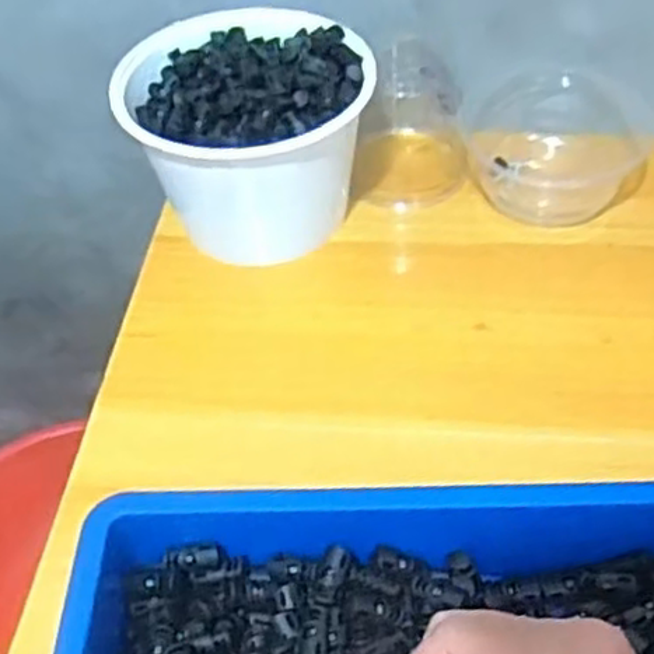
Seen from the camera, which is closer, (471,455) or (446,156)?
(471,455)

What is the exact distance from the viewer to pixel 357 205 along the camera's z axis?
0.68 metres

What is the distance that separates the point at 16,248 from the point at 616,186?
55.3 centimetres

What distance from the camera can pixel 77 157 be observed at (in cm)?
78.7

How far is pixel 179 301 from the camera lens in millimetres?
616

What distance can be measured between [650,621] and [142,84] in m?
0.46

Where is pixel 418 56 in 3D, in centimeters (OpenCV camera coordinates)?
(6.6, -19.7, 65.5)

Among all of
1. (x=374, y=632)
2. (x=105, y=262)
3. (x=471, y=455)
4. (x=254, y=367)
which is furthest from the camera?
(x=105, y=262)

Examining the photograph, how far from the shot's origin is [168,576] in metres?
0.43

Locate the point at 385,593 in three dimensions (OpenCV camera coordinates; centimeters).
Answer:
(2.8, 12.5, 42.2)

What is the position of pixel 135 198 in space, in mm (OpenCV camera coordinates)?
(-171, -115, 817)

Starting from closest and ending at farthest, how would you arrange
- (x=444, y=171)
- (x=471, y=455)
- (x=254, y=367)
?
(x=471, y=455), (x=254, y=367), (x=444, y=171)

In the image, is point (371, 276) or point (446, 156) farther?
point (446, 156)

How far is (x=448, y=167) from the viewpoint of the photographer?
2.286ft

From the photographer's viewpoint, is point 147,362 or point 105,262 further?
point 105,262

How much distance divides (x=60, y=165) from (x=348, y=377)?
37.0 centimetres

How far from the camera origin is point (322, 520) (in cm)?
44.7

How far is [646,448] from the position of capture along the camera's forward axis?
20.14 inches

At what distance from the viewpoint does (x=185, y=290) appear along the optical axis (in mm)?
623

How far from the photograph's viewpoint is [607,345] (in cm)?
55.4

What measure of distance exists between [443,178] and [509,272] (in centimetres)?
11.8

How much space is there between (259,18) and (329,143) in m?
0.13

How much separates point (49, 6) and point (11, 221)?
0.749 ft
